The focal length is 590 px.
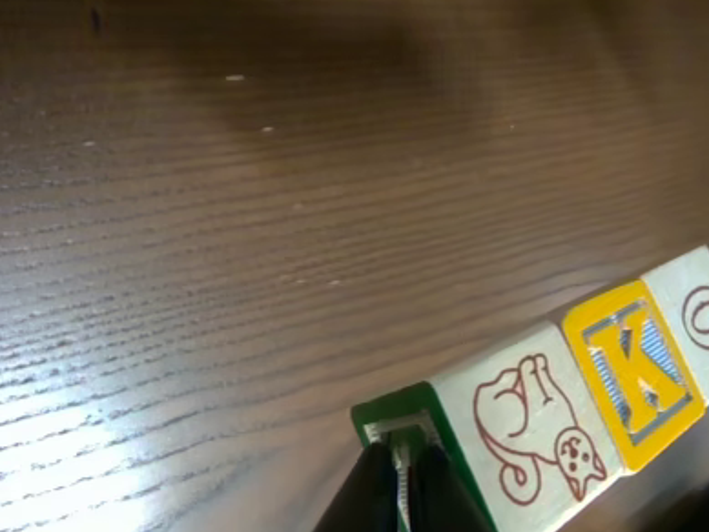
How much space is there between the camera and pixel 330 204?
201 mm

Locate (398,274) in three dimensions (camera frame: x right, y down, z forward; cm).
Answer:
(1.7, 0.3, 22.3)

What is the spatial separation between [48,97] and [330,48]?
8.1 centimetres

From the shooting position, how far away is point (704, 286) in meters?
0.111

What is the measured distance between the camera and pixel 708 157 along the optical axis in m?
0.320

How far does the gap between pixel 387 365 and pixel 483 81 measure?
115 mm

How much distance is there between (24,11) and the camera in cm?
14.5

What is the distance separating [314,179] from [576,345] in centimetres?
11.8

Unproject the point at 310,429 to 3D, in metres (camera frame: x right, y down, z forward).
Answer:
(-0.015, 0.059, 0.218)

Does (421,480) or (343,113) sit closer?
(421,480)

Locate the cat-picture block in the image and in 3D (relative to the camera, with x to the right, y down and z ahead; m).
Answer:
(529,447), at (0.027, 0.028, 0.090)

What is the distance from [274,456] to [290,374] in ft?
0.101

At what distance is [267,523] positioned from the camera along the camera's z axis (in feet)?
0.712

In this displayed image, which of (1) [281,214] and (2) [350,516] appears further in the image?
(1) [281,214]

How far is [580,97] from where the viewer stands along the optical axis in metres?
0.253

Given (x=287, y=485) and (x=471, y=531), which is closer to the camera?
(x=471, y=531)

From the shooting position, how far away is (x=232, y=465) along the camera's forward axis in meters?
0.204

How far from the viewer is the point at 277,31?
177mm
